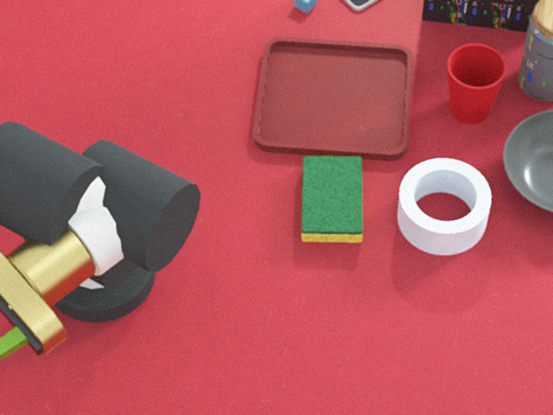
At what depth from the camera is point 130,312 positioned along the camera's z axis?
1.605 m

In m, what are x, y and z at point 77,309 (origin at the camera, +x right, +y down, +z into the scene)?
(-0.229, 0.117, 1.578)

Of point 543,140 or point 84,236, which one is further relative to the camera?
point 543,140

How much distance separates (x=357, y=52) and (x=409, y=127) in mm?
139

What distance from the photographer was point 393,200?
1696mm

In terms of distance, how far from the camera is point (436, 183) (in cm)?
168.6

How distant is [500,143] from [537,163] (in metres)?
0.054

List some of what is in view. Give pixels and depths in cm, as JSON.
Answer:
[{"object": "cup", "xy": [476, 73], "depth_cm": 175.8}, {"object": "tray", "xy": [334, 98], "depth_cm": 178.3}]

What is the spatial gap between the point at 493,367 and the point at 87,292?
47.3 cm

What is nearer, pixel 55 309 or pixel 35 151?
pixel 35 151

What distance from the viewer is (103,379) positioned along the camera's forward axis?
1.562 m

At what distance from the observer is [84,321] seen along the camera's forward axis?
159.8 cm

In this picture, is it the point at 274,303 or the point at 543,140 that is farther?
the point at 543,140

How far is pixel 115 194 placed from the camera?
4.522ft

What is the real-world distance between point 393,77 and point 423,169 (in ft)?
0.621

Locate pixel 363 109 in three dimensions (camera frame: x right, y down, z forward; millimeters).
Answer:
(112, -126, 1772)

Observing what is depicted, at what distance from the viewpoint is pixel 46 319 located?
134.0cm

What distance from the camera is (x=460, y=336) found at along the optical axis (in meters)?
1.587
